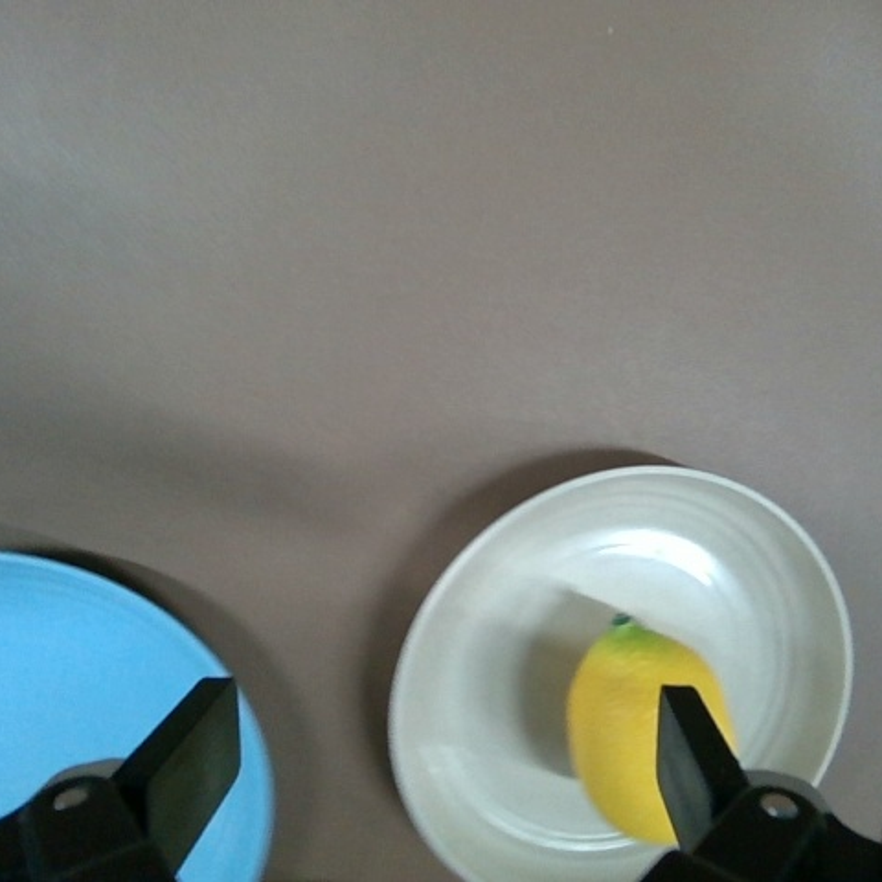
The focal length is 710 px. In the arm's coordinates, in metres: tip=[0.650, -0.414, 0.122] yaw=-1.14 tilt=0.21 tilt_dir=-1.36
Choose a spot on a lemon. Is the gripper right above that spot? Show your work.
Lemon: at (612, 702)
Going straight down, the gripper lands at: (404, 562)
Offset right in the image ≈ 0.069 m
Offset up in the image ≈ -0.042 m
Image right, in the arm's axes = (cos(yaw), sin(yaw)) = (cos(-1.14), sin(-1.14)) = (0.418, -0.909)
Image up, in the arm's axes = (-sin(yaw), cos(yaw)) = (0.909, 0.418)
Move = offset right × image right + offset up × image up = 0.069 × (0.418, -0.909) + (-0.042) × (0.909, 0.418) = (-0.009, -0.080) m
Target = tip + move = (0.650, -0.414) + (-0.009, -0.080) = (0.641, -0.494) m
Distance to move = √((-0.009)² + (-0.080)²) = 0.081 m
Lined up (within 0.02 m)? 0.081 ≥ 0.02, so no
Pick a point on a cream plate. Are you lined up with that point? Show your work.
Cream plate: at (682, 550)
Going straight down, the gripper lands at: (404, 562)
Offset right in the image ≈ 0.117 m
Offset up in the image ≈ -0.002 m
Image right, in the arm's axes = (cos(yaw), sin(yaw)) = (cos(-1.14), sin(-1.14)) = (0.418, -0.909)
Image up, in the arm's axes = (-sin(yaw), cos(yaw)) = (0.909, 0.418)
Move = offset right × image right + offset up × image up = 0.117 × (0.418, -0.909) + (-0.002) × (0.909, 0.418) = (0.047, -0.107) m
Target = tip + move = (0.650, -0.414) + (0.047, -0.107) = (0.697, -0.521) m
Distance to move = √(0.047² + (-0.107)²) = 0.117 m
Lined up (within 0.02 m)? 0.117 ≥ 0.02, so no
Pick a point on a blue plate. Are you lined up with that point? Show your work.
Blue plate: at (41, 669)
Going straight down, the gripper lands at: (404, 562)
Offset right in the image ≈ -0.136 m
Offset up in the image ≈ -0.029 m
Image right, in the arm's axes = (cos(yaw), sin(yaw)) = (cos(-1.14), sin(-1.14)) = (0.418, -0.909)
Image up, in the arm's axes = (-sin(yaw), cos(yaw)) = (0.909, 0.418)
Move = offset right × image right + offset up × image up = -0.136 × (0.418, -0.909) + (-0.029) × (0.909, 0.418) = (-0.083, 0.112) m
Target = tip + move = (0.650, -0.414) + (-0.083, 0.112) = (0.567, -0.302) m
Distance to move = √((-0.083)² + 0.112²) = 0.139 m
Lined up (within 0.02 m)? 0.139 ≥ 0.02, so no
